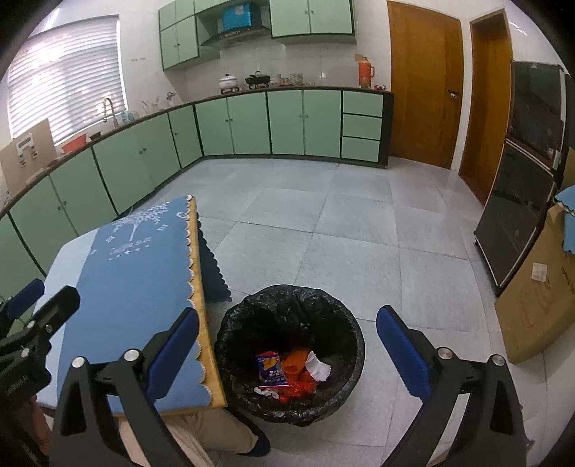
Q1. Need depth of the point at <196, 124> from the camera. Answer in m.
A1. 2.217 m or so.

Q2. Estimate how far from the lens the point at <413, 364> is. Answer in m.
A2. Close to 0.071 m.

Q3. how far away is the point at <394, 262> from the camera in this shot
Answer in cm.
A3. That's 103.8 cm.

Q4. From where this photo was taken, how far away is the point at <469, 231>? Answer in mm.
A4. 1180 mm from the camera.

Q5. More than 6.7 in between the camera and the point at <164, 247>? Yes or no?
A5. Yes

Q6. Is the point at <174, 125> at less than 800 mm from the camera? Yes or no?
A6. No

